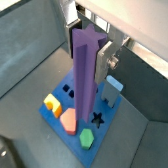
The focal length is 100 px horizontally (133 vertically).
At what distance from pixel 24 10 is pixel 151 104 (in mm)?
630

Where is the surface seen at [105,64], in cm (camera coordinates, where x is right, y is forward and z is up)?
(2.5, 11.0, 1.6)

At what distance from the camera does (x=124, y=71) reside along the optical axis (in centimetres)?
41.8

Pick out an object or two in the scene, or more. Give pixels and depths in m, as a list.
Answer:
- blue board (105, 117): 0.373 m

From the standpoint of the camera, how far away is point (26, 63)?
0.488 metres

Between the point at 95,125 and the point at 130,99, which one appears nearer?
the point at 95,125

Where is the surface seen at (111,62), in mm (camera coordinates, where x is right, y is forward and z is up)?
(31, 107, 17)

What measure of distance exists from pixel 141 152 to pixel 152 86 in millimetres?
180

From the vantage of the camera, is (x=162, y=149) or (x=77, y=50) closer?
(x=77, y=50)

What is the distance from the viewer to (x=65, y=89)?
0.436 meters

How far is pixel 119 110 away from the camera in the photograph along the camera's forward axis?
1.433 ft

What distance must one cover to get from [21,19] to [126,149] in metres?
0.613

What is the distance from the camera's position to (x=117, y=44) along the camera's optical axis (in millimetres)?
110

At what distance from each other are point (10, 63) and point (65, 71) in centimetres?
24.7

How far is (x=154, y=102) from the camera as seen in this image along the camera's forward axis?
14.78 inches

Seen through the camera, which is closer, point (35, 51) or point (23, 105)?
point (23, 105)

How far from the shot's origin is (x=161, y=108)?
1.208 ft

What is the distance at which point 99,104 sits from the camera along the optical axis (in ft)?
1.288
